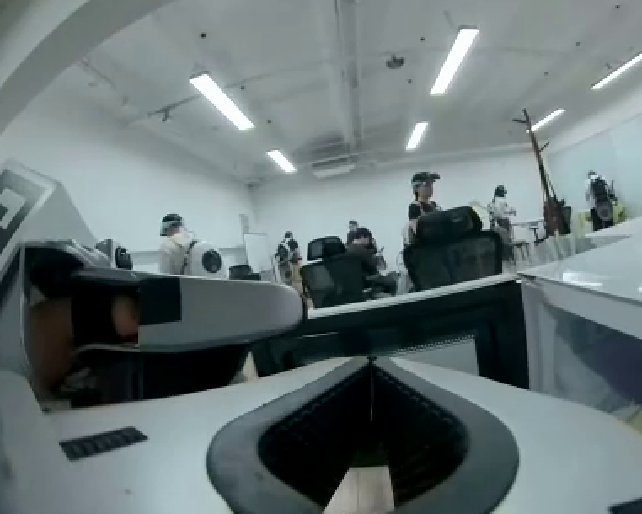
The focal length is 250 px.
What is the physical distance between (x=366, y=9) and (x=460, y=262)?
8.828 feet

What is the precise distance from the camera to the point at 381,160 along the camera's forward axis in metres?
4.55

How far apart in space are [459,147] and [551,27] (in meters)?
2.73

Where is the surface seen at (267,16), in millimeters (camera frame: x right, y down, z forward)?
(-637, -2223, 1837)

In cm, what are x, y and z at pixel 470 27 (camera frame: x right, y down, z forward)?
(127.2, -212.4, 151.5)

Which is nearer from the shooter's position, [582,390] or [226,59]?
[582,390]

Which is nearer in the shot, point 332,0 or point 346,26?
point 332,0

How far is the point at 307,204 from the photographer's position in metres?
4.87

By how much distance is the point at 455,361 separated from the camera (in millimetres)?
262

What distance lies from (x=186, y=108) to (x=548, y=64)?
527.6 centimetres

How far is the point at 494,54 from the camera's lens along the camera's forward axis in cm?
228.8

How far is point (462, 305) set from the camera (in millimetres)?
248

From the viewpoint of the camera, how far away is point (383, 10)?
1.90 meters

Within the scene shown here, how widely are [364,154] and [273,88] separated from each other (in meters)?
2.25

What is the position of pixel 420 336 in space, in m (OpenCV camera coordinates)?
(0.109, 0.092, 0.267)

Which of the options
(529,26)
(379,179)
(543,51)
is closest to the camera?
(529,26)

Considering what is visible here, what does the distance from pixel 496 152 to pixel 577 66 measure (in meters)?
2.22

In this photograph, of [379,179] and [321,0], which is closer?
[321,0]

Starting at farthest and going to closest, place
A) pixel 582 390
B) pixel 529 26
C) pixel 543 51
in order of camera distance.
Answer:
pixel 543 51, pixel 529 26, pixel 582 390

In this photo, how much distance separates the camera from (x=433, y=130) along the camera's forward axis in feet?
14.17

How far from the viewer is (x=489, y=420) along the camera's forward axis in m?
0.05

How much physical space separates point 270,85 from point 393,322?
345.0cm

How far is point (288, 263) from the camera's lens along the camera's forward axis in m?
4.86
